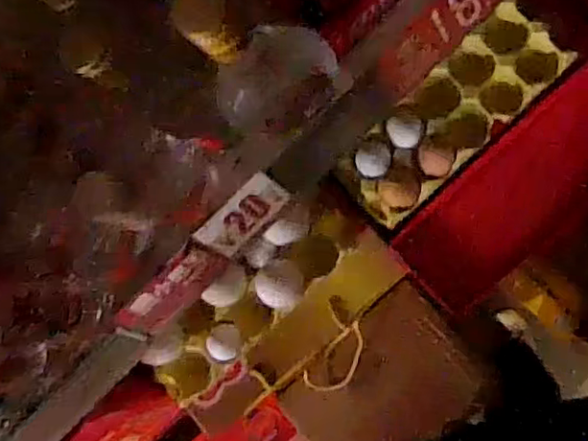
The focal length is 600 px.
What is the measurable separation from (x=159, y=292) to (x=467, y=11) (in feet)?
1.093

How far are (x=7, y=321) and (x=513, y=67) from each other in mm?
534

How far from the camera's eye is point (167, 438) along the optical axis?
1029mm

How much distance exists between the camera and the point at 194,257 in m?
0.497

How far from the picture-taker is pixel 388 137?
0.655 meters

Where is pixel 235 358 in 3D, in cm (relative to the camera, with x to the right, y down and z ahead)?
(-6.6, 15.8, 69.4)

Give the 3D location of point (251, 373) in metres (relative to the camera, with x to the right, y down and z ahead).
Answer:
(-0.049, 0.182, 0.718)

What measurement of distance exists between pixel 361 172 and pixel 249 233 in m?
0.206

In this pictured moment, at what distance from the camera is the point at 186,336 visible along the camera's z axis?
0.702 m

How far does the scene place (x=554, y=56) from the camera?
62.2cm

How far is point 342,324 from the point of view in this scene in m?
0.731

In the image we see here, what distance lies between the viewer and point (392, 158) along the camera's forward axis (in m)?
0.657

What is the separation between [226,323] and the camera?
27.49 inches

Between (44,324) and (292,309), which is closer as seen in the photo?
(44,324)

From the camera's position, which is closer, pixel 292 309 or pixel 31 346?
pixel 31 346

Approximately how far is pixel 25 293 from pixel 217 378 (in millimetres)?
296

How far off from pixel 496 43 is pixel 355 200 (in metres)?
0.228

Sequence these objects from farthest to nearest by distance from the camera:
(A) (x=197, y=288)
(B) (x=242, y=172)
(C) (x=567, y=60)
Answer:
(C) (x=567, y=60), (A) (x=197, y=288), (B) (x=242, y=172)

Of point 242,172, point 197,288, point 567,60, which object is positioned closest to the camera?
point 242,172

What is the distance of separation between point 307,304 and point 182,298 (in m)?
0.189

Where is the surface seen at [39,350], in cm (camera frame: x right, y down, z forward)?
(-20.0, 10.4, 49.5)

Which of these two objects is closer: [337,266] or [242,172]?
[242,172]

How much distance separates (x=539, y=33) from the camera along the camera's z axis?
0.624 meters
